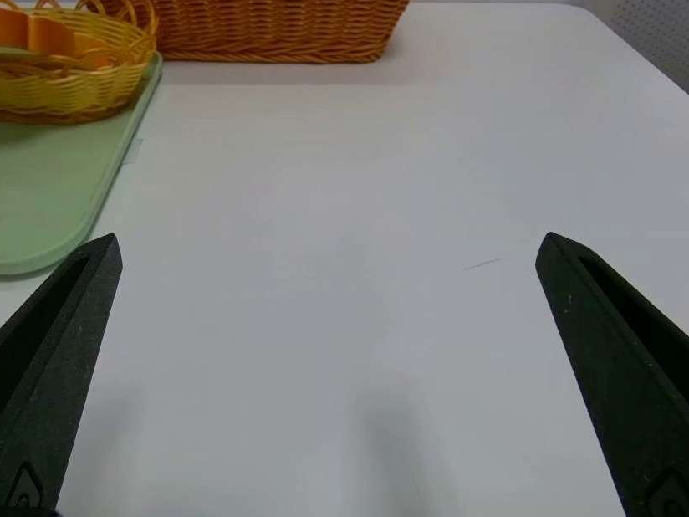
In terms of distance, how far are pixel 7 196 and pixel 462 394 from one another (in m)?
0.262

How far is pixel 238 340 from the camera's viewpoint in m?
0.226

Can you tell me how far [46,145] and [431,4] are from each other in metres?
0.410

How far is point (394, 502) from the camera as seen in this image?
0.181 m

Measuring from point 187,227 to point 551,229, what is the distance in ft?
0.630

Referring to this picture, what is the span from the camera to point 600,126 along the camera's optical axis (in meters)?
0.392

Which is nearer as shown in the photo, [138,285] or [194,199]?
[138,285]

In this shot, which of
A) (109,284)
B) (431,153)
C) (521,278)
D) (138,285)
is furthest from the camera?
(431,153)

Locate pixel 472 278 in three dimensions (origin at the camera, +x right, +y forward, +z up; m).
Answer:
(0.060, 0.268, -0.010)

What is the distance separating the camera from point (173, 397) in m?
0.203

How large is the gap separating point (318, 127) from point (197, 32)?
0.143 metres

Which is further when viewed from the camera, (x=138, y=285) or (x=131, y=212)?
(x=131, y=212)

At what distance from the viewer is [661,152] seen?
0.370 metres

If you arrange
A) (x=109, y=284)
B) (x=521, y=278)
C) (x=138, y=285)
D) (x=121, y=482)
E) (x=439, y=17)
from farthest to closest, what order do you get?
1. (x=439, y=17)
2. (x=521, y=278)
3. (x=138, y=285)
4. (x=121, y=482)
5. (x=109, y=284)

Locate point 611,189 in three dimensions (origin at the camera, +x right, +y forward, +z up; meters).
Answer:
(0.153, 0.334, 0.040)

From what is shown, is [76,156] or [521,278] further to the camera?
[76,156]

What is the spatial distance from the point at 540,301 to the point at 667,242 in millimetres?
90

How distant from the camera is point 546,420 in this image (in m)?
0.211

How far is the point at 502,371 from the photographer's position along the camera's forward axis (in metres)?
0.226

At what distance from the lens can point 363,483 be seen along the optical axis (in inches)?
7.27

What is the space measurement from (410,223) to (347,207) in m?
0.036

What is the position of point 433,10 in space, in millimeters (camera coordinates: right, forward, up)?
(86, 556, 245)

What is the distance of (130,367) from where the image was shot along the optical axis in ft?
0.694
